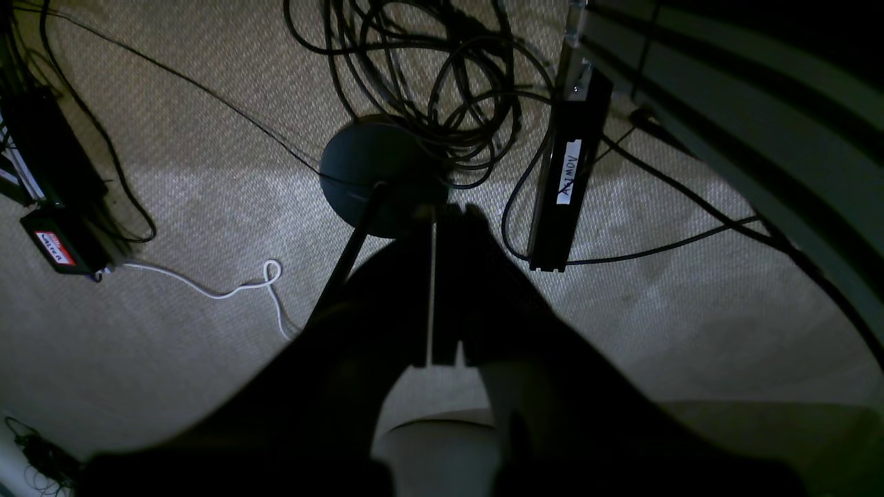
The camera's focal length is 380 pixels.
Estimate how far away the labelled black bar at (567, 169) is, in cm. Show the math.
Real size ≈ 7.6 cm
Opposite edges: (544, 163), (588, 175)
Size in pixels = sqrt((588 - 544)^2 + (175 - 163)^2) = 46 px
Depth = focal length * real size / size in pixels = 380 * 7.6 / 46 = 62.8 cm
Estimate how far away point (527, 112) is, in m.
0.595
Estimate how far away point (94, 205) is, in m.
0.767
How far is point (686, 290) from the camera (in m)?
0.744
